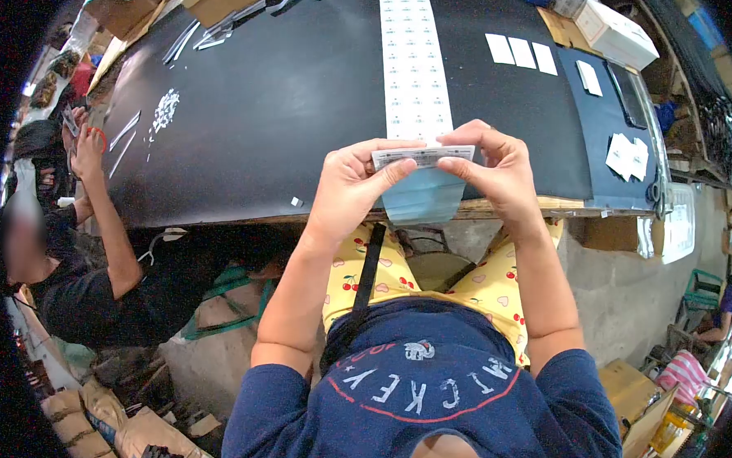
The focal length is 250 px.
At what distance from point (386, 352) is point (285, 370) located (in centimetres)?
12.2

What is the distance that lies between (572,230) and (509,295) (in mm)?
963

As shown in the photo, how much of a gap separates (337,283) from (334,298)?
0.027 m

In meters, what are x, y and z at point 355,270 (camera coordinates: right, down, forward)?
(-0.019, 0.074, 0.440)

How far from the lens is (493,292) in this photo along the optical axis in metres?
0.392

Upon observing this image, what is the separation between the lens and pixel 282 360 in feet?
0.947

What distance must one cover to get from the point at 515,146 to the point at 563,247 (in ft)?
3.860

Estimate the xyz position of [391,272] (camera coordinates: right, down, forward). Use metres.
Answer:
(0.046, 0.077, 0.445)

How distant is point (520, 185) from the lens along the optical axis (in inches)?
8.00

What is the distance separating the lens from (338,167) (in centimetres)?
22.4

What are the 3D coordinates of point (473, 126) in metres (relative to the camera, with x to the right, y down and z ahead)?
(0.107, -0.104, 0.222)

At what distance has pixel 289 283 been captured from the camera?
0.874 ft

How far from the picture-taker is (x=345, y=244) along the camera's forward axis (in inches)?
18.50

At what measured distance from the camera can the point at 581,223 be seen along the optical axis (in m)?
0.923

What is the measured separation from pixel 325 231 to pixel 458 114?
262mm

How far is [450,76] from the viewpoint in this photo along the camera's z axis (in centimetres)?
32.8

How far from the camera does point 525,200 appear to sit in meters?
0.204
